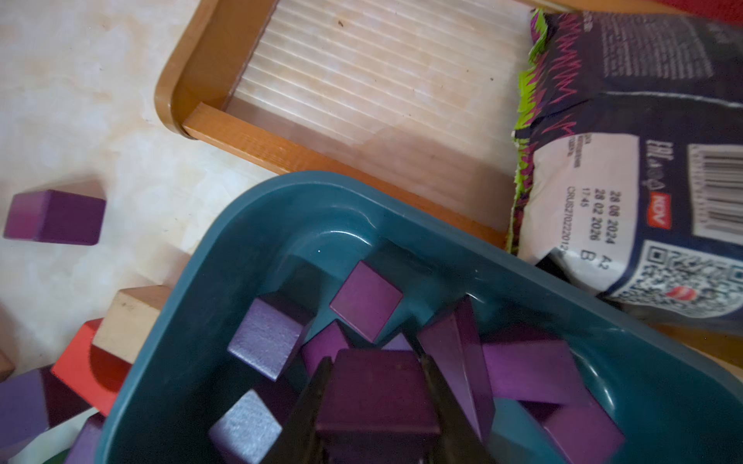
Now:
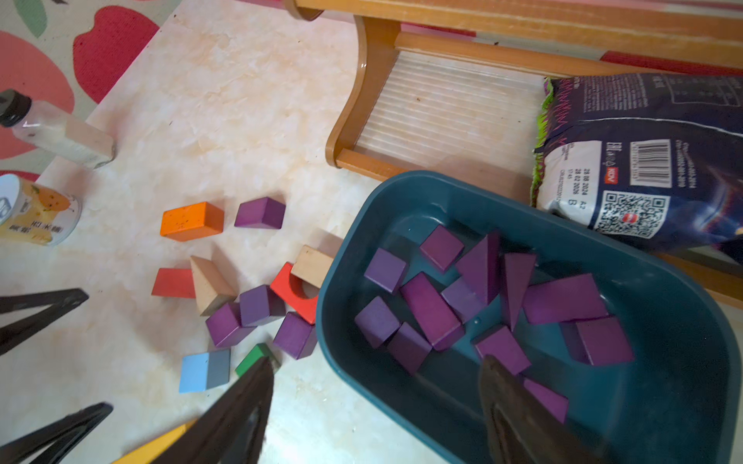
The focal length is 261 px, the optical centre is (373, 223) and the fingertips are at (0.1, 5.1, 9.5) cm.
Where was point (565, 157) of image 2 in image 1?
[575, 161]
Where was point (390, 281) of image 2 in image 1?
[274, 360]
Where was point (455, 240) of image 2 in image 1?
[387, 290]
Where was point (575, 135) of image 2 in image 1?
[591, 119]
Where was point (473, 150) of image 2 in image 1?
[423, 122]
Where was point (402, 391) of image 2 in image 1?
out of view
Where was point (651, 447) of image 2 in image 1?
out of view
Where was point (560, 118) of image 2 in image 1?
[563, 84]
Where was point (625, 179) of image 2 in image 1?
[685, 223]
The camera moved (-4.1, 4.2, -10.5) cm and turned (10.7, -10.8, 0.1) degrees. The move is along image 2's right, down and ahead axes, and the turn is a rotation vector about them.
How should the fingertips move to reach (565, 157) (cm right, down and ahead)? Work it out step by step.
In image 1: (575, 161)
Lens distortion: small
Without the rotation = (575, 161) rotated by (-10.7, 10.8, -0.1) degrees = (660, 204)
Parallax in x = 660 - 565 = 95 px
Pixels from centre = 660 - 373 = 287 px
Depth = (focal length * move right - pixels from centre * move ahead) / parallax = (261 * (-4.1) - 287 * (-10.5)) / 95 = (-1070.1 - (-3013.5)) / 95 = 1943.4 / 95 = 20.5 cm
Right of the camera ~ 15.1 cm
Down from the camera ~ -4.8 cm
Offset = (right, down, depth) - fingertips = (15.1, -4.8, 20.5) - (0.1, 5.1, 9.5) = (15.0, -9.9, 11.0) cm
Is that point where the fingertips would close? no
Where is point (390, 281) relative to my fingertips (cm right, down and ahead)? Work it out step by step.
In image 1: (274, 360)
Lens distortion: small
Without the rotation = (274, 360) rotated by (-10.7, 10.8, -0.1) degrees = (319, 420)
Parallax in y = 420 - 281 = 139 px
Pixels from centre = 420 - 223 = 197 px
Depth = (focal length * move down - pixels from centre * move ahead) / parallax = (261 * 4.2 - 197 * (-10.5)) / 139 = (1096.2 - (-2068.5)) / 139 = 3164.7 / 139 = 22.8 cm
Right of the camera ~ 1.5 cm
Down from the camera ~ 4.8 cm
Offset = (right, down, depth) - fingertips = (1.5, 4.8, 22.8) - (0.1, 5.1, 9.5) = (1.4, -0.3, 13.3) cm
Is that point where the fingertips would close? no
